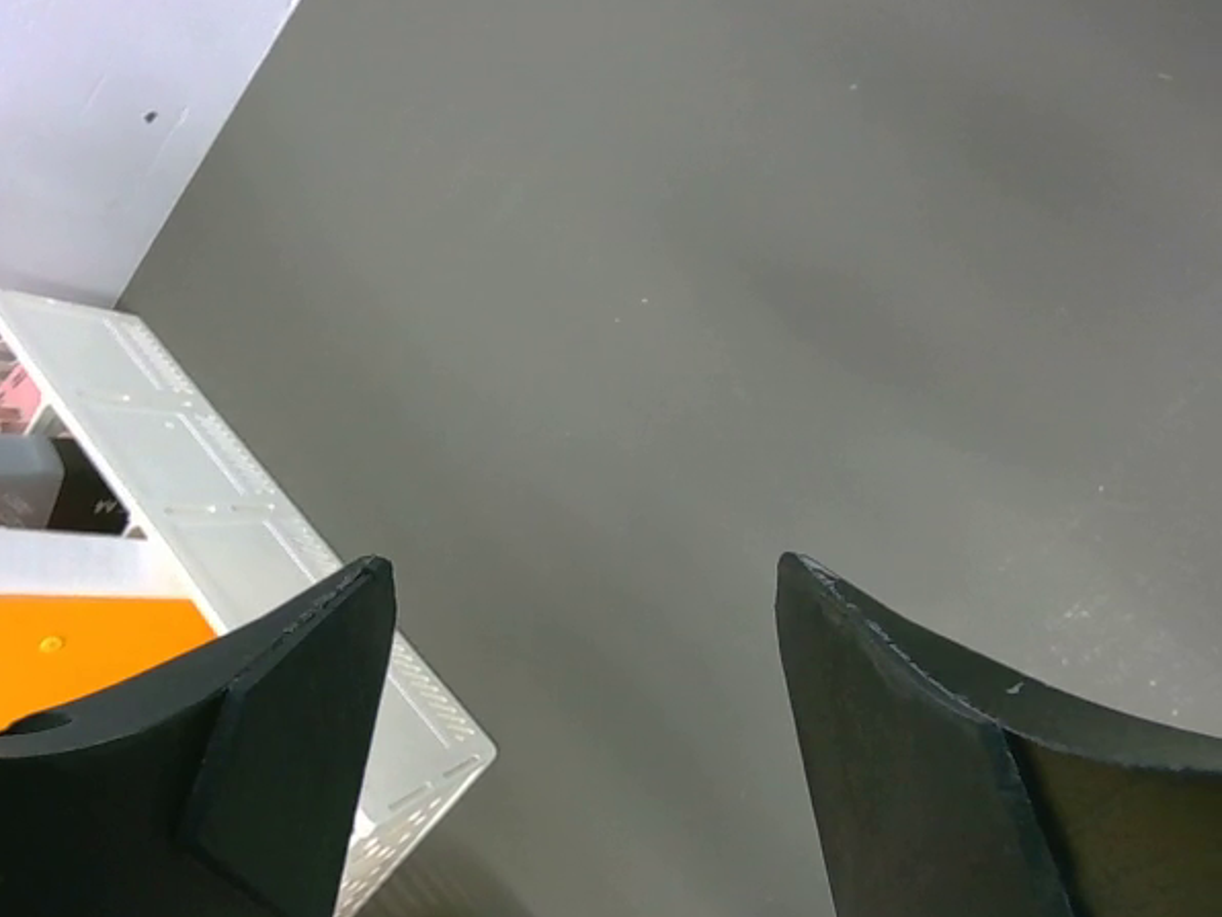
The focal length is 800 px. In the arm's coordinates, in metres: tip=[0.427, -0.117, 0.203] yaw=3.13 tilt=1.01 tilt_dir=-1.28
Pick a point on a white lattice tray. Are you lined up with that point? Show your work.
White lattice tray: pixel (199, 497)
Spot straight below the gripper: (787, 552)
Offset right in the picture ~ -0.251 m
Offset up in the picture ~ 0.024 m
Picture right, in the arm's axes = (cos(yaw), sin(yaw)) = (cos(3.13), sin(3.13)) = (-1.000, 0.012)
Picture up, in the arm's axes = (-sin(yaw), cos(yaw)) = (-0.012, -1.000)
Move = offset right * picture right + offset up * picture up = -0.251 * (-1.000, 0.012) + 0.024 * (-0.012, -1.000) = (0.251, -0.027) m
Goal = tip + move = (0.427, -0.117) + (0.251, -0.027) = (0.678, -0.144) m
Length of the move = sqrt(0.251**2 + (-0.027)**2) = 0.252 m
Lined up (within 0.02 m)? 0.252 >= 0.02, so no
